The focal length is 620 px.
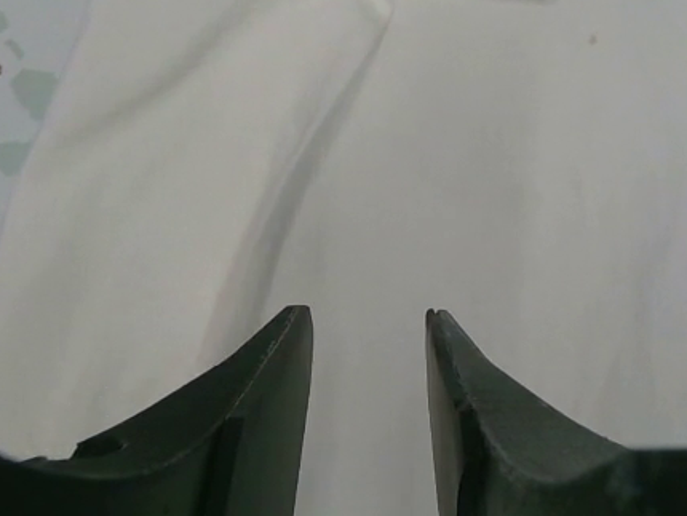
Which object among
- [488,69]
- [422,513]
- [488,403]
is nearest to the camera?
[488,403]

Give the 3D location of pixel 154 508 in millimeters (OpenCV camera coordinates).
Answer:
(-15, 21, 54)

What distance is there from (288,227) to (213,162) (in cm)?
4.2

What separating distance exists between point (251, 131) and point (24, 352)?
0.123 metres

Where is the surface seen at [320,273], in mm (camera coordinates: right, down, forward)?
(-9, 6, 260)

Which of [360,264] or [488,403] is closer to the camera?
[488,403]

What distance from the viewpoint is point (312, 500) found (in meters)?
0.250

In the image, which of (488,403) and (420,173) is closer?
(488,403)

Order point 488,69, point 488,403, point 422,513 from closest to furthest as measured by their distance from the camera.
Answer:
point 488,403, point 422,513, point 488,69

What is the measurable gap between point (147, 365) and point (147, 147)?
88 mm

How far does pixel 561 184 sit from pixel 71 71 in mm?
216

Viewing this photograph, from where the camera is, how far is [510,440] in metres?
0.074

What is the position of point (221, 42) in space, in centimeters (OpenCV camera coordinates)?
(-5.3, -9.4, 27.1)

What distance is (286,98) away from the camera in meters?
0.268

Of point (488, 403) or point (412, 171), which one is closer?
point (488, 403)

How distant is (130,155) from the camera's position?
0.865 ft

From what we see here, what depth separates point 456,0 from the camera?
0.276 meters

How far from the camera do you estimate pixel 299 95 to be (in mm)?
269

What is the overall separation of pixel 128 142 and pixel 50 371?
9.5 centimetres

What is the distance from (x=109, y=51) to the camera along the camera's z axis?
0.268 metres

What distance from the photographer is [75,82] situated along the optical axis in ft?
0.874

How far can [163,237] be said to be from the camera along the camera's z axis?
0.854 ft

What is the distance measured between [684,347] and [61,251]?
0.867ft
